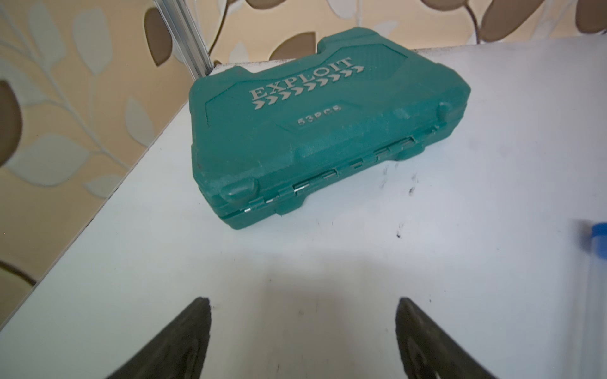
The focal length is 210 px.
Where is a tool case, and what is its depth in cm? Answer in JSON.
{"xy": [294, 125], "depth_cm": 17.3}
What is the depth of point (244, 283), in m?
0.159
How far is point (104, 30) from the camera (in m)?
0.279
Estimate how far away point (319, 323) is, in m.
0.138
